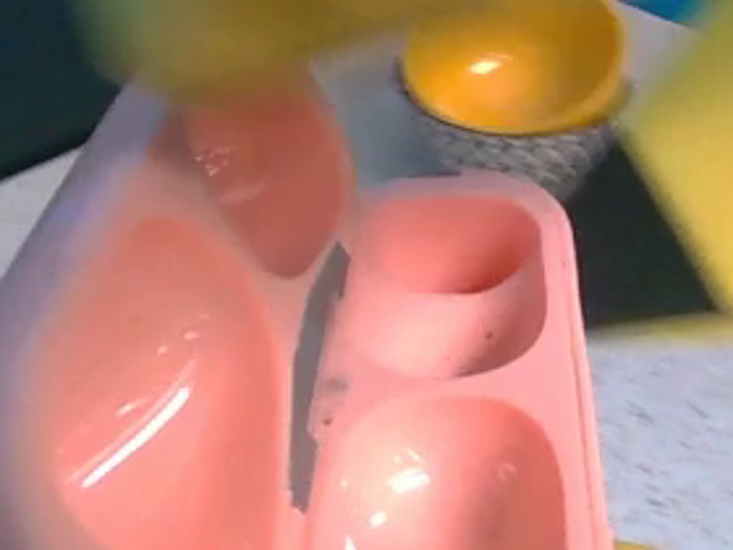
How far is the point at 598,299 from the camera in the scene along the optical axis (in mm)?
120

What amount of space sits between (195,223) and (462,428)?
0.022 m

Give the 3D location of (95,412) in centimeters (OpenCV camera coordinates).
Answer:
(-1.4, 0.7, 5.6)

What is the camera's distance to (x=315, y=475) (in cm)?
6.6

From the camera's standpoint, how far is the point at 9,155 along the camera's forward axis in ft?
1.873

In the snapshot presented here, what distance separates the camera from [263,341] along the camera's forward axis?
0.068 m

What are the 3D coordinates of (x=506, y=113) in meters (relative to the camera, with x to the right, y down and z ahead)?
(0.075, -0.086, 0.535)

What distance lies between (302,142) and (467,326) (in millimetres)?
20

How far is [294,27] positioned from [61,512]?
0.087 feet

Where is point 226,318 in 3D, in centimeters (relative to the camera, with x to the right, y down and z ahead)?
(-0.9, 0.3, 6.6)

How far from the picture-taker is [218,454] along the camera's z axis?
0.205 ft

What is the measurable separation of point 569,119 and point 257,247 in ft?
1.366

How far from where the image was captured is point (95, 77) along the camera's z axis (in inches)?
22.97

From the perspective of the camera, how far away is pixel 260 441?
2.54 inches

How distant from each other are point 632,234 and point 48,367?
0.274ft

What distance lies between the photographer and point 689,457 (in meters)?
0.400

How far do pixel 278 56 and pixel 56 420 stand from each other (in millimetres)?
22

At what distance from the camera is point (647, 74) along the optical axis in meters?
0.637
